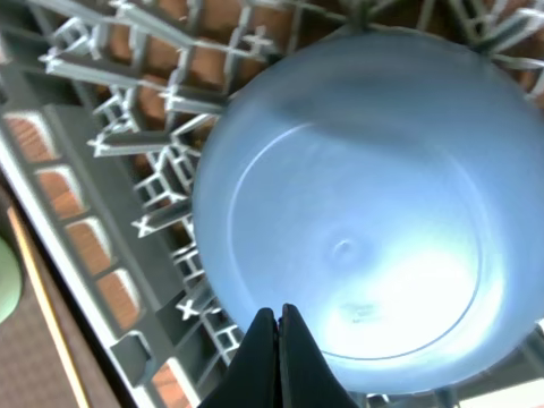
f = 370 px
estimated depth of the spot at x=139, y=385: 221 mm
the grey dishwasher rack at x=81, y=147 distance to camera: 259 mm
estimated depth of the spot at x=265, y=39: 254 mm
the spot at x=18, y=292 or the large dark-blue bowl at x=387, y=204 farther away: the spot at x=18, y=292
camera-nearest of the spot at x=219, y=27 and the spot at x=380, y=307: the spot at x=380, y=307
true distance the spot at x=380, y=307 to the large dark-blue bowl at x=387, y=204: 47 mm
